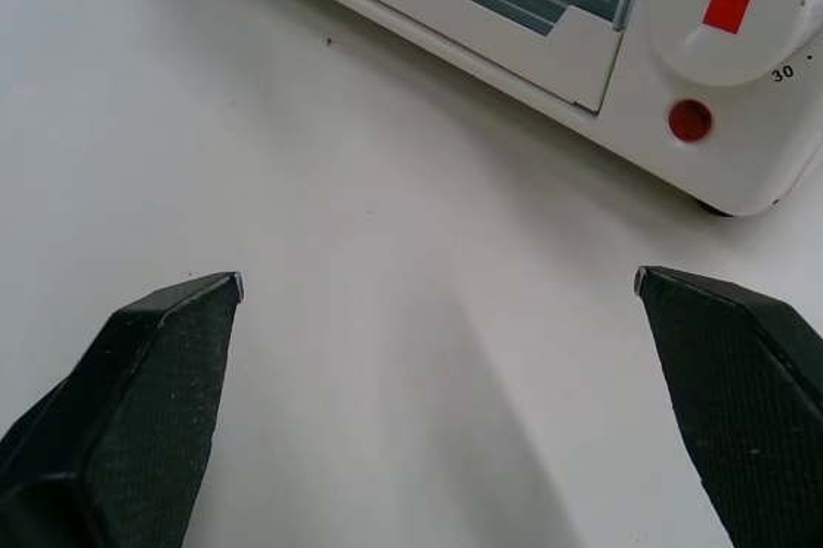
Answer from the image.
- In which horizontal direction must the red lamp at pixel column 689, row 121 be translated to be centred in the frame?
- Left.
- Would the red lamp at pixel column 689, row 121 turn out narrow enough for fingers spreading to 1 inch?
- Yep.
